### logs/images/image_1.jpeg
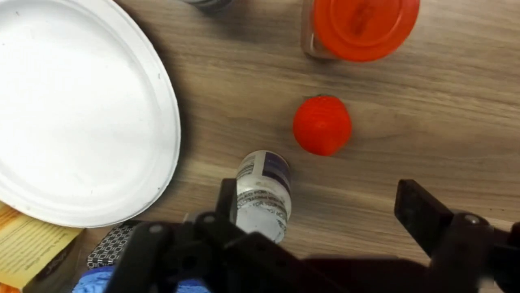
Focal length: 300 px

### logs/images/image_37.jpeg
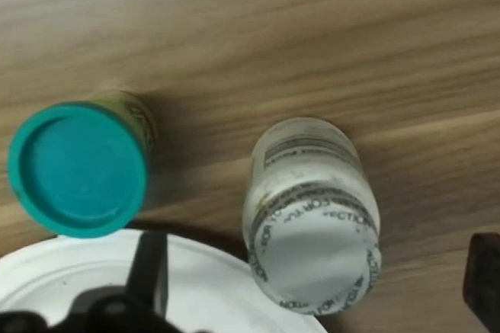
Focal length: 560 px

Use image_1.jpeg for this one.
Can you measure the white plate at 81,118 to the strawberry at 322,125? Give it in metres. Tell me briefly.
Close to 0.209 m.
